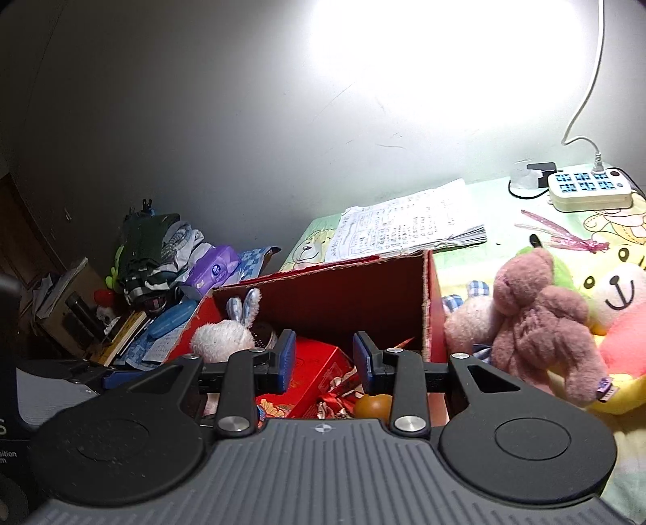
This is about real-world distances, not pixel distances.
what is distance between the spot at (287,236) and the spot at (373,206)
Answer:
~0.291 m.
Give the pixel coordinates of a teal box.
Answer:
I don't see any teal box in this image.
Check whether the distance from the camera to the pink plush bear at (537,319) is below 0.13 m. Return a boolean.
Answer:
False
